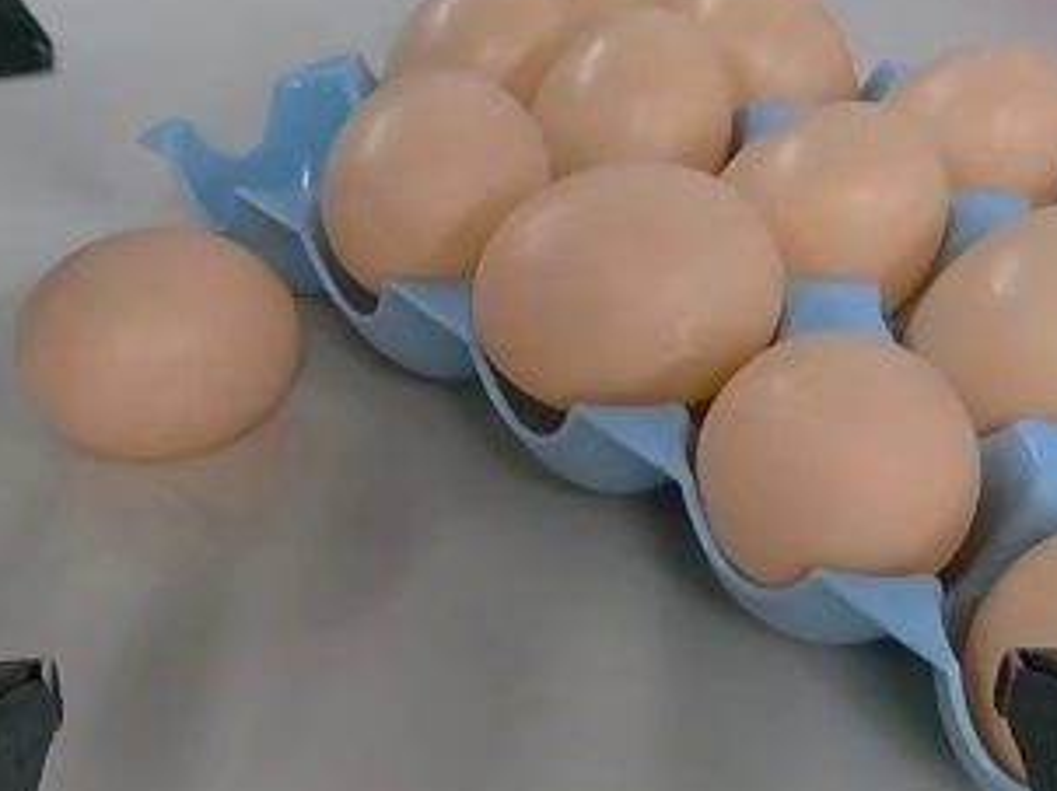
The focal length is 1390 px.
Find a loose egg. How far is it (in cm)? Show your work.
Location: (162, 341)
Endpoints: (15, 346), (302, 346)
Apparent size = 302 - 15 = 287 px
True size ≈ 5.1 cm
Distance from the camera = focal length · true size / apparent size = 1390 · 5.1 / 287 = 24.7 cm
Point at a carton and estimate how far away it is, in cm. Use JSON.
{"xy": [285, 134], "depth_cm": 30.8}
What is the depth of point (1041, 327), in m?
0.229
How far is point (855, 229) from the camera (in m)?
0.249
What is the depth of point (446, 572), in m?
0.238
